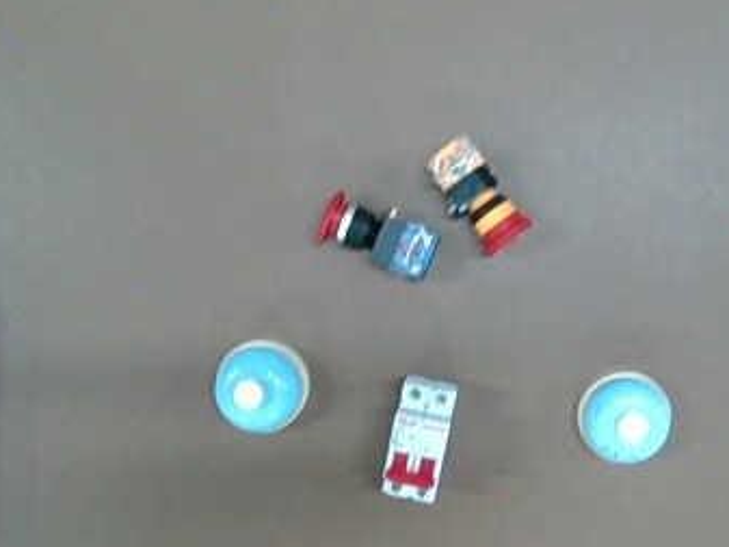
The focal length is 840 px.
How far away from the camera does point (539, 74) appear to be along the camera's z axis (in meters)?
0.573

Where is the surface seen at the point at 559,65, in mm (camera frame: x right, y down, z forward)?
(135, -143, 571)

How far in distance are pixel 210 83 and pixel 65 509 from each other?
1.062ft

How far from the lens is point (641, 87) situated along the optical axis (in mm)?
563

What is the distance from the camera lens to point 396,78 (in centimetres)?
58.7

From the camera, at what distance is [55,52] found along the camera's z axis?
62.1 centimetres

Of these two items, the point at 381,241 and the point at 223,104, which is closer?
the point at 381,241

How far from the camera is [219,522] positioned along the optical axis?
2.025 ft

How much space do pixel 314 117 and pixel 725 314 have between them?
0.319m

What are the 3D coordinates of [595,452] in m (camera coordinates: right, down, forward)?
(0.165, 0.128, 0.576)

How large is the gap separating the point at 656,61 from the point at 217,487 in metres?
0.432

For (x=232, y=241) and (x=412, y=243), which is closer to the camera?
(x=412, y=243)

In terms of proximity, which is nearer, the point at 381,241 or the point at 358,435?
the point at 381,241

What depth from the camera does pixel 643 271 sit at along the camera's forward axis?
56.7 cm

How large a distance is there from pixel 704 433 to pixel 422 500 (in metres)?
0.205

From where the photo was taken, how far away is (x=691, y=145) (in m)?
0.559

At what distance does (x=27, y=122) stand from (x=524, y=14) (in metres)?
0.355

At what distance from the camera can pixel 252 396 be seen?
56.2 cm

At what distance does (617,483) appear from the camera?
57.5 cm

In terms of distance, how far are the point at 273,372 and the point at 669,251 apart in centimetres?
28.4

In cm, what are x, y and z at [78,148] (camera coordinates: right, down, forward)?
(-19.7, -8.7, 62.1)
